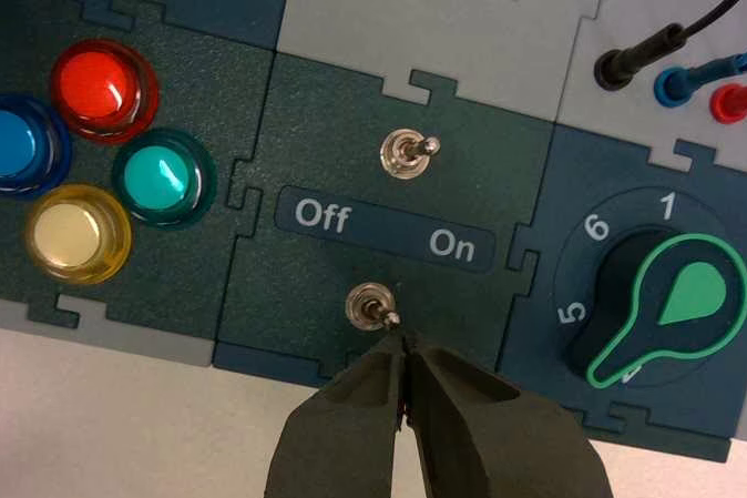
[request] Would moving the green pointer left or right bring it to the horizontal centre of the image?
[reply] left
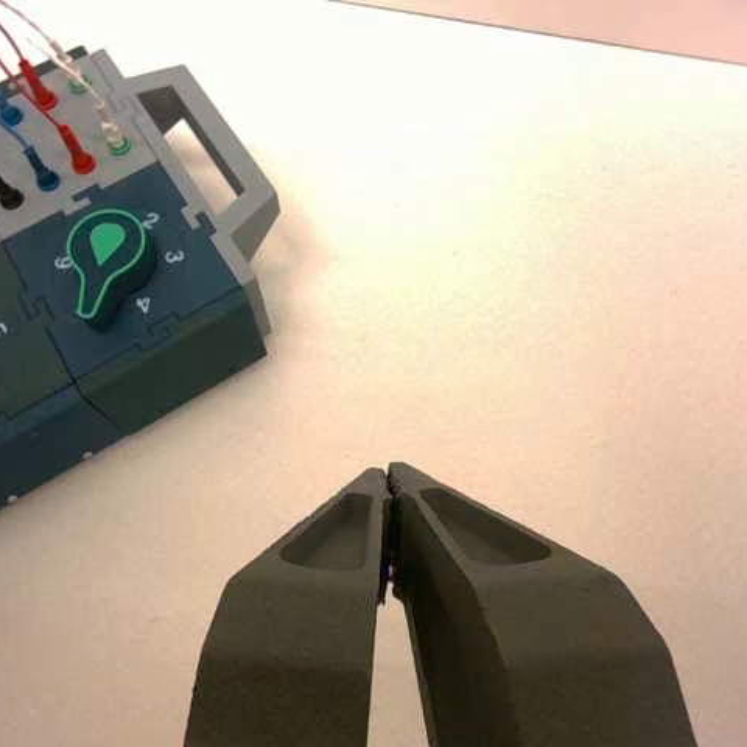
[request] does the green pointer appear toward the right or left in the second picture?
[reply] left
